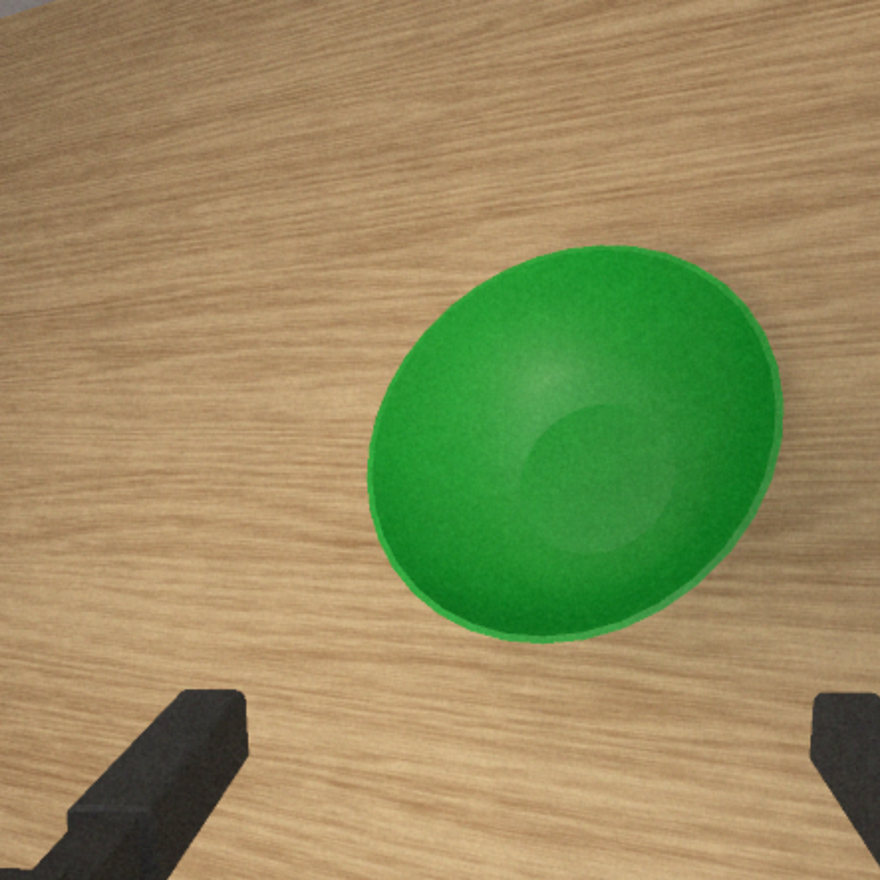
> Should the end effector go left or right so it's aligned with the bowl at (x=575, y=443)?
Right for the bowl at (x=575, y=443).
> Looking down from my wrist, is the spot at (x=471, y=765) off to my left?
yes
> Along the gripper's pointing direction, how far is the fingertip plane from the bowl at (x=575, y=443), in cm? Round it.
I'd say 29 centimeters.
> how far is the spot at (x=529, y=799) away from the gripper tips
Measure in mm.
Looks like 247 millimeters.
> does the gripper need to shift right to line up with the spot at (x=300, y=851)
no
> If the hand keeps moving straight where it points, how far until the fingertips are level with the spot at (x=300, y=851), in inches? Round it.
About 9 inches along the axis.
